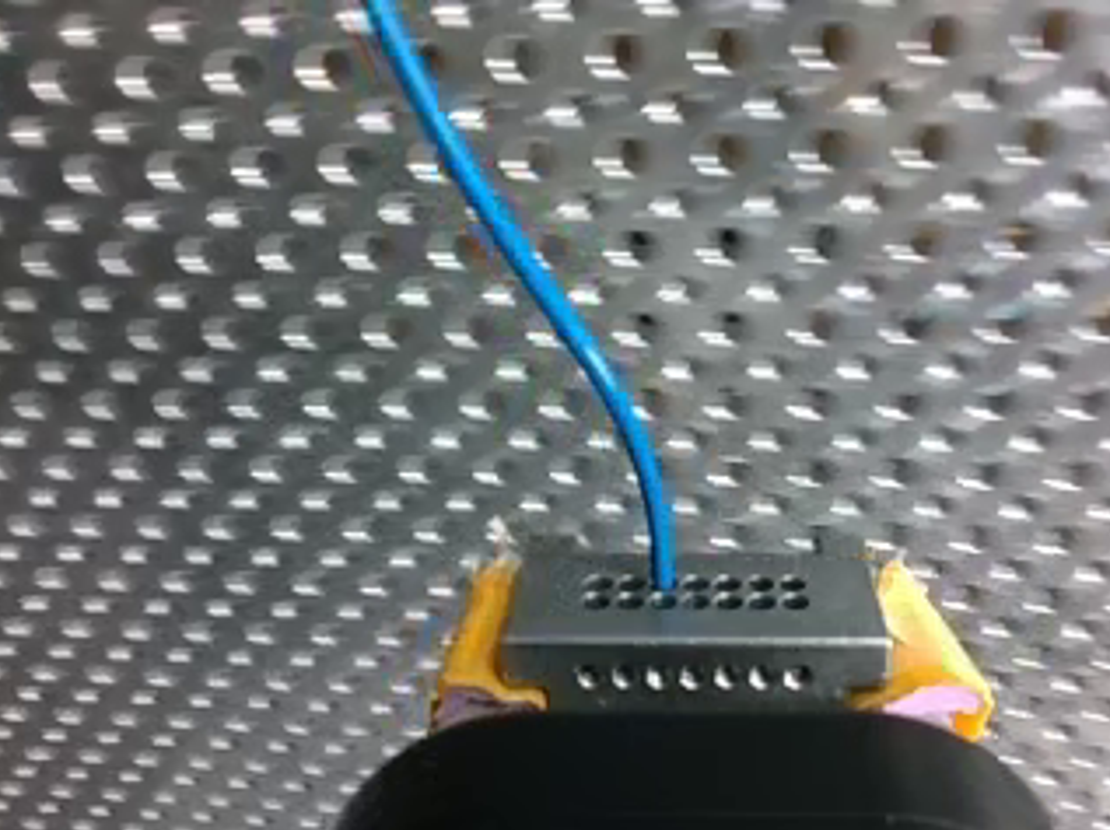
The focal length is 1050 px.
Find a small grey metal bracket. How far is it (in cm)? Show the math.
Position in the image: (761, 639)
Opposite edges: (509, 625), (884, 625)
Span in pixels = 884 - 509 = 375 px
Actual span ≈ 4.3 cm
Depth = focal length × actual span / span in pixels = 1050 × 4.3 / 375 = 12.0 cm
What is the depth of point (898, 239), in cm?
22.1
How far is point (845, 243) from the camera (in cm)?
22.3
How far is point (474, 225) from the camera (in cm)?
23.0
